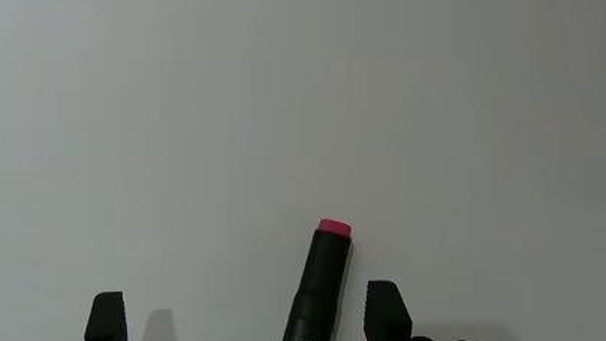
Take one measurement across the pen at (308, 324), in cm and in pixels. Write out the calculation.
Real size ≈ 1.7 cm
Edges: (287, 319), (335, 332)
Size in pixels = √((335 - 287)² + (332 - 319)²) = 50 px
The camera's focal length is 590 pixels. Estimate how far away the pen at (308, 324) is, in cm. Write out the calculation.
Distance from the camera = focal length · real size / size in pixels = 590 · 1.7 / 50 = 20.1 cm
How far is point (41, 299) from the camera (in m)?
0.225
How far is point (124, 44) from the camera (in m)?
0.281
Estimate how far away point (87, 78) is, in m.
0.273
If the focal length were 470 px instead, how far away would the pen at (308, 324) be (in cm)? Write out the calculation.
Distance from the camera = focal length · real size / size in pixels = 470 · 1.7 / 50 = 16.0 cm
